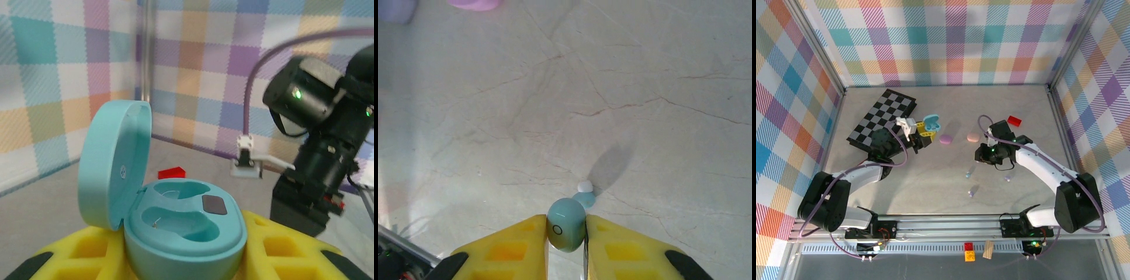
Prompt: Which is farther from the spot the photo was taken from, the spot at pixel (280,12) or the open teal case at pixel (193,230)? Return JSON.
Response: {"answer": "spot at pixel (280,12)"}

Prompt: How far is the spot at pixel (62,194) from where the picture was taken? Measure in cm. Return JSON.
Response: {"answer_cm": 48.8}

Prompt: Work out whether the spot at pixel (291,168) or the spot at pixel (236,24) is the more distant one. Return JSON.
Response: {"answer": "spot at pixel (236,24)"}

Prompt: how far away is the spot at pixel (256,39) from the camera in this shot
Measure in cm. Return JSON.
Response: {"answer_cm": 66.8}

